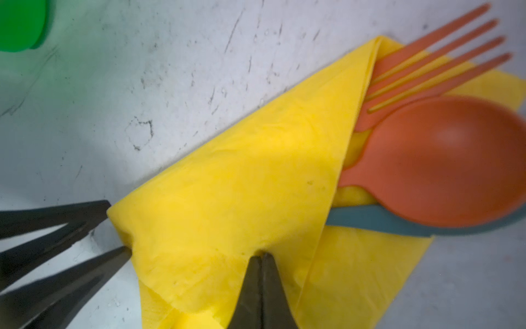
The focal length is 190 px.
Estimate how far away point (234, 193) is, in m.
0.094
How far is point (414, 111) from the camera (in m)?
0.066
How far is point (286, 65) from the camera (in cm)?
8.9
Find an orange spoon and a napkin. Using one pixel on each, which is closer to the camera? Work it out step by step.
Orange spoon: at (441, 165), depth ≈ 6.5 cm
Napkin: at (245, 198), depth ≈ 9.2 cm
Depths: 6.5 < 9.2
Answer: orange spoon
